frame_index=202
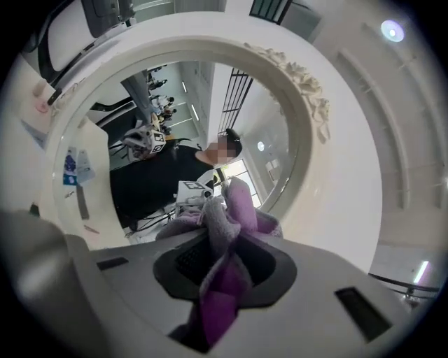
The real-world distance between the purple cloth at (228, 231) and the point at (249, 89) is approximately 4146 mm.
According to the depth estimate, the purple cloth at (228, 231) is 82 mm from the camera.
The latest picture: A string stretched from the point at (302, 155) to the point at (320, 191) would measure 58 mm.
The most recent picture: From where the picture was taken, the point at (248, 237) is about 79 mm away.
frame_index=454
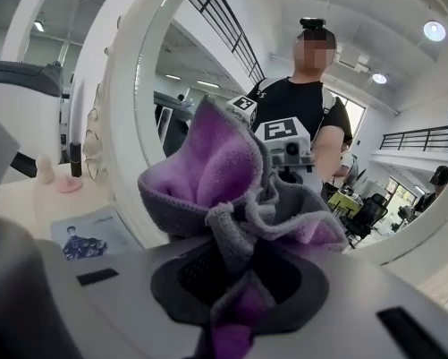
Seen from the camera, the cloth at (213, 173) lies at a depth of 102 mm.
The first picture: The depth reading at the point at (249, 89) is 2870 mm.
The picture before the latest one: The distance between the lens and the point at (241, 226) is 94 mm.
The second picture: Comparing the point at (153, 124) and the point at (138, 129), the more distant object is the point at (153, 124).
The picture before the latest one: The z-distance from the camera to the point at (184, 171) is 574 mm.
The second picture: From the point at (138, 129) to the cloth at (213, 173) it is 128 mm.
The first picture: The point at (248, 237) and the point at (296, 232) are 68 mm apart.
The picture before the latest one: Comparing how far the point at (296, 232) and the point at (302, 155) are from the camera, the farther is the point at (302, 155).
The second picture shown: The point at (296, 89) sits 413 mm from the camera.
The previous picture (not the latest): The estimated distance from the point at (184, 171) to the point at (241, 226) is 545 mm.
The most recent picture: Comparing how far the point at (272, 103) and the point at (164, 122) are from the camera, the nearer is the point at (272, 103).
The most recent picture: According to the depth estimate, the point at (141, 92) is 157 mm from the camera.
